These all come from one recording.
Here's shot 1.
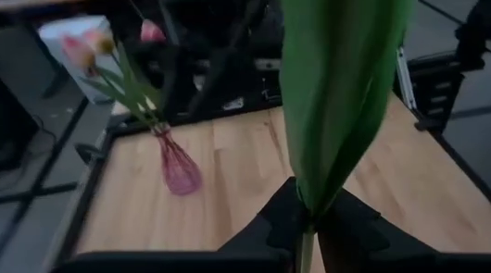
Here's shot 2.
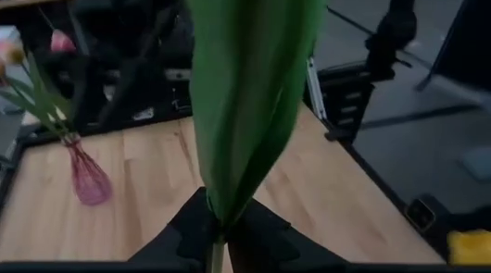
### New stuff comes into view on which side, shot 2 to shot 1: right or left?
left

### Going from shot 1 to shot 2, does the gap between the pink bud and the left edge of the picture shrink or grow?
shrink

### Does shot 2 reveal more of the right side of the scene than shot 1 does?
yes

